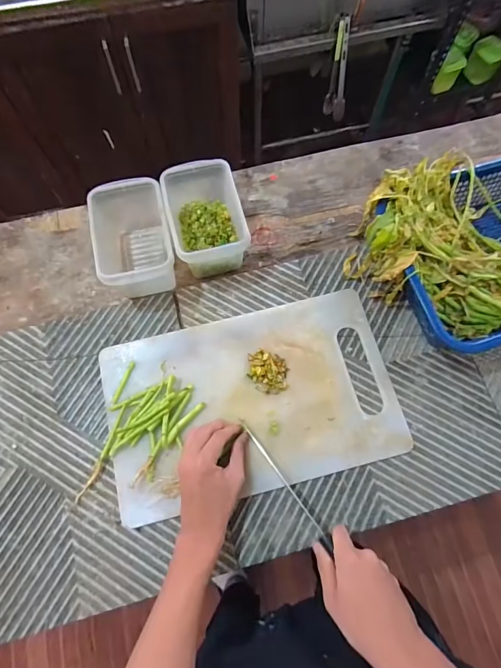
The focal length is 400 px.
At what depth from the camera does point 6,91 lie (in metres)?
1.170

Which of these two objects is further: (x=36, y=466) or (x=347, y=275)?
(x=347, y=275)

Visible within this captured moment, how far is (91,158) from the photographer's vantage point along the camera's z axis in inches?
55.66

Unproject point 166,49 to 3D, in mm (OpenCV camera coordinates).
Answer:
(-234, -793, 1110)

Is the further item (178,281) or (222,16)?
(222,16)

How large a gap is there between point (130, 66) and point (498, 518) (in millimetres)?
1847

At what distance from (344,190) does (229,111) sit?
0.808 metres

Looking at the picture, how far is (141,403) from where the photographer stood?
0.553 m

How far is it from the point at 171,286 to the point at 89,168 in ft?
3.505

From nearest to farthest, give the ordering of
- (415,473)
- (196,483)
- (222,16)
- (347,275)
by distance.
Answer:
(196,483) → (415,473) → (347,275) → (222,16)

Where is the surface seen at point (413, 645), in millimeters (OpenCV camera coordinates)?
(152, 290, 372)

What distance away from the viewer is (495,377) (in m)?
0.570

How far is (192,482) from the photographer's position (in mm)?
468

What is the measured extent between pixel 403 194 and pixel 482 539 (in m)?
1.347

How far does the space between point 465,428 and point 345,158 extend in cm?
48.3

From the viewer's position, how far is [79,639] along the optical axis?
1.249m

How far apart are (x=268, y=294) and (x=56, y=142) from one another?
3.815 ft

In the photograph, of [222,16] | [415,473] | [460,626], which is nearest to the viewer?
[415,473]

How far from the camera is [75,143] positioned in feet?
4.469

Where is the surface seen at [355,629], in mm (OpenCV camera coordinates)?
(104, 293, 395)

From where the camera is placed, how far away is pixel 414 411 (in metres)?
0.554

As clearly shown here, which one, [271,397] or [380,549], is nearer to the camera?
[271,397]

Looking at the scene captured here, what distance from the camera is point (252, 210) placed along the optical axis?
673mm
